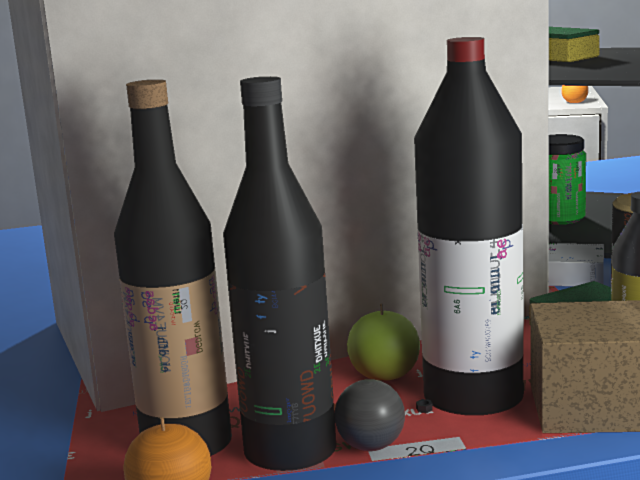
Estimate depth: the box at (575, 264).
roughly 115.4 cm
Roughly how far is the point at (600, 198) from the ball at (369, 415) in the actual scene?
roughly 78.2 cm
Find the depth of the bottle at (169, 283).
roughly 79.4 cm
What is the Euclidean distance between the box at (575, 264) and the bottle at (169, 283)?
roughly 53.7 cm
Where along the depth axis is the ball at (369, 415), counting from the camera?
roughly 80.7 cm
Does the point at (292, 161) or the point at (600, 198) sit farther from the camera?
the point at (600, 198)
